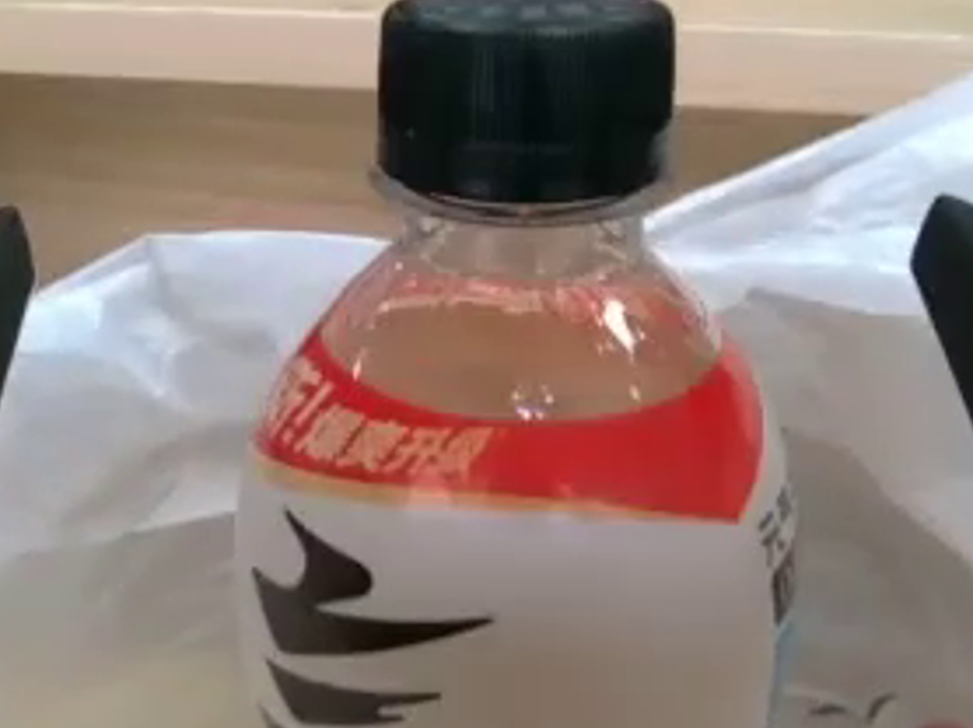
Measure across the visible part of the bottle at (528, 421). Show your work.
Actual size ≈ 5.5 cm
Opposite edges: (257, 421), (768, 421)
Size in pixels = 768 − 257 = 511 px
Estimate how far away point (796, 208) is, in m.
0.209
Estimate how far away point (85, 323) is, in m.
0.201
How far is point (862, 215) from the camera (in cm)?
20.5
